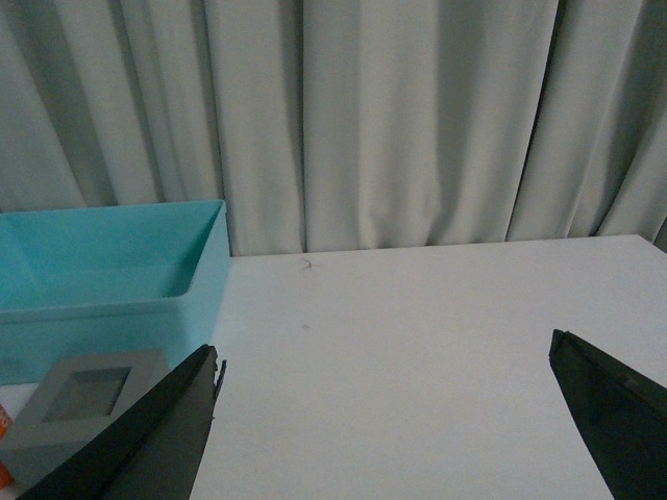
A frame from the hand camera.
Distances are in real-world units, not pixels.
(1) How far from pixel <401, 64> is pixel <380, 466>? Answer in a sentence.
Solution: It's about 45.5 cm.
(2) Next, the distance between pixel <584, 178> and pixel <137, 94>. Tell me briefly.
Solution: 63.6 cm or so.
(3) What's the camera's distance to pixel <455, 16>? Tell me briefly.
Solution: Estimated at 49.5 cm.
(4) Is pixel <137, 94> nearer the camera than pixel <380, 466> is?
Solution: no
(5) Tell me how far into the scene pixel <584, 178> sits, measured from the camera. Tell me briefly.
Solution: Somewhere near 60.8 cm.
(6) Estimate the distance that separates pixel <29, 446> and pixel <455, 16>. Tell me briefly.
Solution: Around 59.3 cm, point to point.
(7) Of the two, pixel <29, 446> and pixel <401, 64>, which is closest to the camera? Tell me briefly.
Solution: Closer: pixel <29, 446>
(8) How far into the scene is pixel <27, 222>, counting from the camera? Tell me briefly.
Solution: About 57.9 cm from the camera.
